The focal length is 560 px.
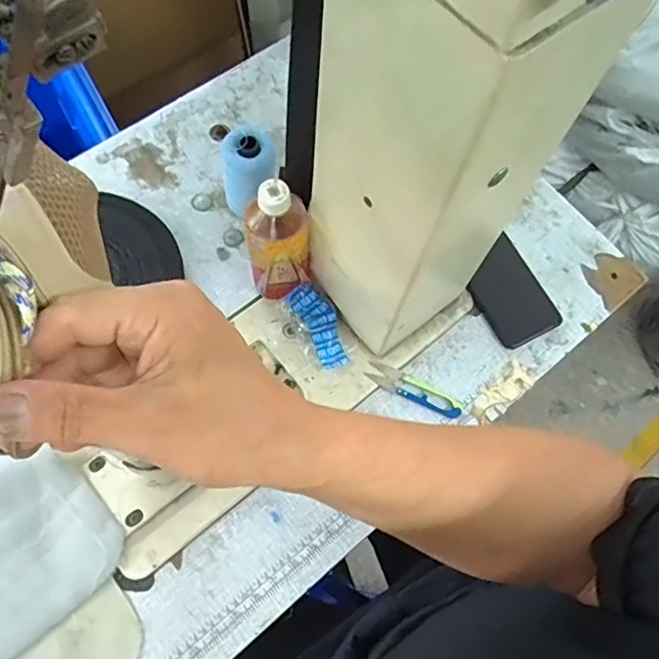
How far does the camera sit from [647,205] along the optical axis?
119.4 cm

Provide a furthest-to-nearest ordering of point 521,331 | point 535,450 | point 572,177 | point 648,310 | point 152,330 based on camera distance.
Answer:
point 648,310 → point 572,177 → point 521,331 → point 535,450 → point 152,330

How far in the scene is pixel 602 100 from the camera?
1.146 metres

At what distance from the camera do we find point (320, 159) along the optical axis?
48.4cm

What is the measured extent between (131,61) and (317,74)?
134.1 centimetres

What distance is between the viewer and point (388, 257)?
1.613 feet

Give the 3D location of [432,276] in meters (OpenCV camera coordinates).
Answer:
(0.135, -0.070, 0.737)

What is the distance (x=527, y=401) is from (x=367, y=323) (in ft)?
2.985

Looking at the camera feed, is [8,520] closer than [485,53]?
No

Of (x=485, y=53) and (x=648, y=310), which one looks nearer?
(x=485, y=53)

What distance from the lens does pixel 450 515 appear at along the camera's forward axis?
0.288 metres

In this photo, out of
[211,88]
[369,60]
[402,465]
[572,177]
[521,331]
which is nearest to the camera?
[402,465]

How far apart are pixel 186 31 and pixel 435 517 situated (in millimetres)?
1496

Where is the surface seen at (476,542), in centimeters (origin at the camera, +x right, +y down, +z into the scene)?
(8.0, 11.6, 30.4)

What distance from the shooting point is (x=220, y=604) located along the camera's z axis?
1.898 ft

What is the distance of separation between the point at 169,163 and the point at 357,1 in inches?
19.36

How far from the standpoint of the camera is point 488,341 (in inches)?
27.56

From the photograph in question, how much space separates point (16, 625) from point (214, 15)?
135.3cm

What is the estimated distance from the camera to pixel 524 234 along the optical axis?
75.8 centimetres

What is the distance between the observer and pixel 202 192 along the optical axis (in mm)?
748

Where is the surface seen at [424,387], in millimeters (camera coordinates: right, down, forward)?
(114, 69, 668)

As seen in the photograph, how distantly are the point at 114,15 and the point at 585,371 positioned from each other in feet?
5.028

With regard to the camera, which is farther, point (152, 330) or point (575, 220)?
point (575, 220)
